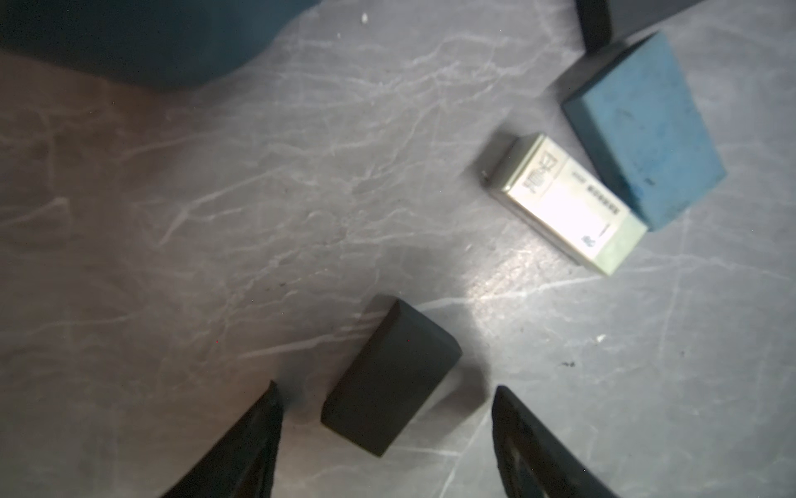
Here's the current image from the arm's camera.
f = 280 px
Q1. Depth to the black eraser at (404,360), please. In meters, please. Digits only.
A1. 0.087

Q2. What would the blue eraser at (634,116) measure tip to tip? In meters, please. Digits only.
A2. 0.045

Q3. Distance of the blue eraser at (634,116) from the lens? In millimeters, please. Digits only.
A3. 74

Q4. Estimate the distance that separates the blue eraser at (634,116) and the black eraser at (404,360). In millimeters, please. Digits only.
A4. 90

